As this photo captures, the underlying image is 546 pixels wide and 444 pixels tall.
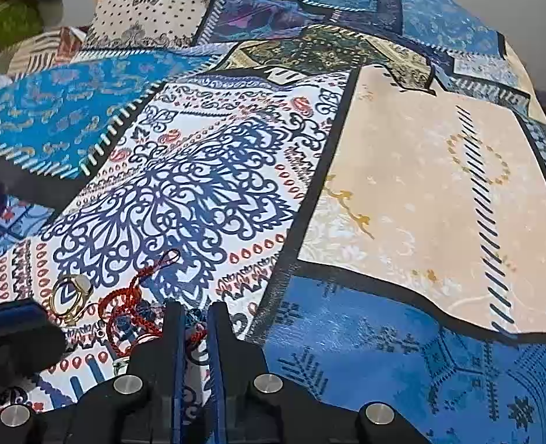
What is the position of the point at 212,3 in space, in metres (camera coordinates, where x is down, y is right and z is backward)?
(-0.372, -0.082, -0.527)

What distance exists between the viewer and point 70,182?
0.227 meters

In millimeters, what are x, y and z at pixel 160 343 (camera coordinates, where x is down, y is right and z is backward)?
(34, -30, -93)

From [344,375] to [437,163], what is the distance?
6.29 inches

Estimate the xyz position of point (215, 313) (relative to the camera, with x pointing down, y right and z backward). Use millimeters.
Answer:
(29, -17, -109)

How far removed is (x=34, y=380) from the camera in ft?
0.320

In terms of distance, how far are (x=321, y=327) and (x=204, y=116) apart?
19.8 cm

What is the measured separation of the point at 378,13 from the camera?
560 millimetres

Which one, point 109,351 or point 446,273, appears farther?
point 446,273

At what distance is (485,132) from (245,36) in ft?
1.391

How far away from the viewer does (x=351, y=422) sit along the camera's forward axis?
71 millimetres

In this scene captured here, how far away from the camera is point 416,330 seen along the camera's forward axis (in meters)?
0.120

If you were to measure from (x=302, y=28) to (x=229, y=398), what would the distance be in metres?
0.455

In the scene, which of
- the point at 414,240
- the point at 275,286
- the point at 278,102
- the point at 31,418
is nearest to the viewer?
the point at 31,418

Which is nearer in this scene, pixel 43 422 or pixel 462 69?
pixel 43 422

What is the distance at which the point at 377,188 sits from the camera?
0.175 meters

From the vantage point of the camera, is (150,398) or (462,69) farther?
(462,69)

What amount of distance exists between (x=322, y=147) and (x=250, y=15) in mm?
470

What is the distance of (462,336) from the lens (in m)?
0.124

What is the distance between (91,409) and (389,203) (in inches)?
5.92

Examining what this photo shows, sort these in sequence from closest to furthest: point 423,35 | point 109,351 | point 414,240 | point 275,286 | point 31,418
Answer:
point 31,418, point 109,351, point 275,286, point 414,240, point 423,35

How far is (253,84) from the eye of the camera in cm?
28.1

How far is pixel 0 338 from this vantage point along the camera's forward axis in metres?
0.086
